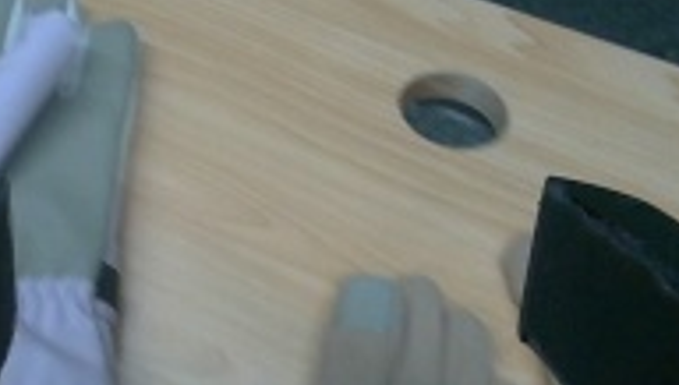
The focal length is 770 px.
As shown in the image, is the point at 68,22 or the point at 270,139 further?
the point at 270,139

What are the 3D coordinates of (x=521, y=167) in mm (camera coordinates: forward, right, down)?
(356, 77, -11)

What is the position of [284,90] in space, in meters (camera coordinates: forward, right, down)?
(0.367, -0.027, -0.049)

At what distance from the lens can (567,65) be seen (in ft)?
1.32

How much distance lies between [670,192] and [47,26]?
272mm

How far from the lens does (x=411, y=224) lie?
12.92 inches

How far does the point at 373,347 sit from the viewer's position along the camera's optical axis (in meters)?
0.27

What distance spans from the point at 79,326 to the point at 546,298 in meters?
0.19

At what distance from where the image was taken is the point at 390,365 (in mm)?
267

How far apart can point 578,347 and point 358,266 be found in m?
0.22

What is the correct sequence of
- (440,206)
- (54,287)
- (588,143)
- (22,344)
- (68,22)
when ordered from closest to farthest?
(22,344) → (54,287) → (68,22) → (440,206) → (588,143)

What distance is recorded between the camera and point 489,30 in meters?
0.41

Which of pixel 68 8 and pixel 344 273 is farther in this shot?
pixel 68 8

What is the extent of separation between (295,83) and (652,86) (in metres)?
0.17

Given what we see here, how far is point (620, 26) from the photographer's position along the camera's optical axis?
1.41m

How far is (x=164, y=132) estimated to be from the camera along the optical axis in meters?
0.34

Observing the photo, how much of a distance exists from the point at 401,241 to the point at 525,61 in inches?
5.22

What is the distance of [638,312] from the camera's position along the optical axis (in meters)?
0.08

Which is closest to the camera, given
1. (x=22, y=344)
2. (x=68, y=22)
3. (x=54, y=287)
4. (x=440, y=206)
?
(x=22, y=344)

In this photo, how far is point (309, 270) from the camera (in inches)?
12.08

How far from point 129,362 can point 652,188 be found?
9.21 inches

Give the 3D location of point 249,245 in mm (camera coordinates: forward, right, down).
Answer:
(310, -37, 21)
